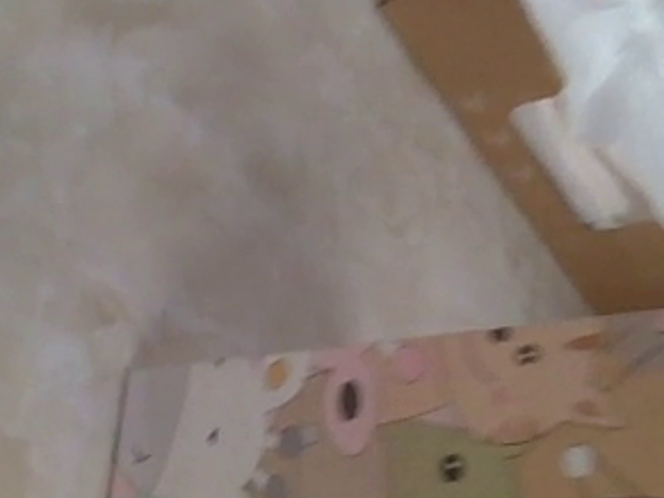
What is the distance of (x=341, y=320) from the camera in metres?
0.338

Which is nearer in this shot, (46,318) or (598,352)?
(598,352)

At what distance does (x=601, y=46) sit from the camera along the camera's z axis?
41.8 cm

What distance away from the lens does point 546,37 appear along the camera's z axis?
0.381 metres

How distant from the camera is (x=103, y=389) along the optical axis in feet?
0.845

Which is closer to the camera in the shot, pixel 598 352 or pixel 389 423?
pixel 598 352

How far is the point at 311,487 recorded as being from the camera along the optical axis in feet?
0.652

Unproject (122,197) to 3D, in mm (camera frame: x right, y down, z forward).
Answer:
(-65, -16, 274)

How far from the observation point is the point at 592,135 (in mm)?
400

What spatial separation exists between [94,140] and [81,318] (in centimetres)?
5.5

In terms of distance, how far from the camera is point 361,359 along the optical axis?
200 mm

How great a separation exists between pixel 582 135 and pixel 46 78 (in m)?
0.233

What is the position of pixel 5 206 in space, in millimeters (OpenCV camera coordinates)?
(-91, -12, 244)

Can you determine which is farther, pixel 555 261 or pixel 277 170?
pixel 555 261

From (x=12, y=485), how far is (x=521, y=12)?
0.251 m

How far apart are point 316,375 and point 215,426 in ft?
0.120

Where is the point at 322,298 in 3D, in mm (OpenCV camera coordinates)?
(-4, 18, 333)

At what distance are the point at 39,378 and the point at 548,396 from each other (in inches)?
5.62

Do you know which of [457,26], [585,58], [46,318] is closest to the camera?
[46,318]

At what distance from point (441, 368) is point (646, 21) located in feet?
1.102

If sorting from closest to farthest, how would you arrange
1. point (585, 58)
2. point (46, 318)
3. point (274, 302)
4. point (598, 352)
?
1. point (598, 352)
2. point (46, 318)
3. point (274, 302)
4. point (585, 58)

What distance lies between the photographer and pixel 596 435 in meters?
0.158

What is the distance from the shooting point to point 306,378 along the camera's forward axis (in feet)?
0.690
